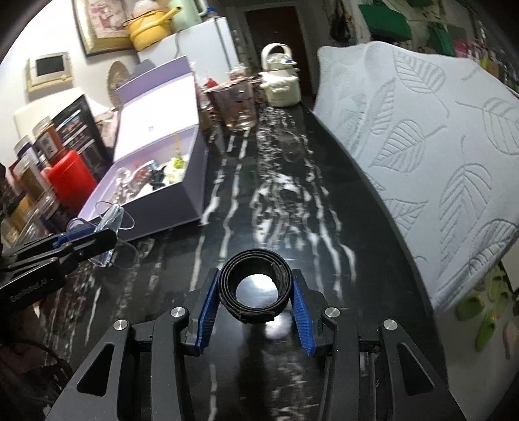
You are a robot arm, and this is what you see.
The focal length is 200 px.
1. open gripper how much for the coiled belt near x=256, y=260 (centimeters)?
4.0 cm
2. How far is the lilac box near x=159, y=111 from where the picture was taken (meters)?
0.381 m
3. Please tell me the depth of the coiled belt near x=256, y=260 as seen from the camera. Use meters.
0.116 m
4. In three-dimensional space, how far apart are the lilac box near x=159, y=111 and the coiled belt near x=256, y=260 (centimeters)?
44.8 cm
